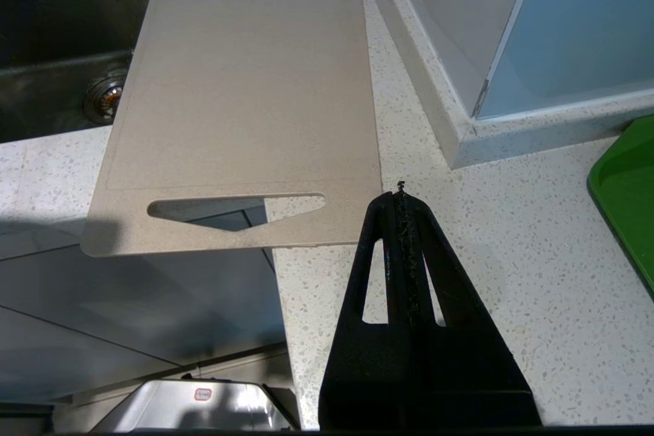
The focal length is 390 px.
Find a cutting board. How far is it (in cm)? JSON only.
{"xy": [244, 122], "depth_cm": 38.3}
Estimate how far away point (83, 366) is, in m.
0.800
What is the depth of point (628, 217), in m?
0.346
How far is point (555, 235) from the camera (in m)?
0.335
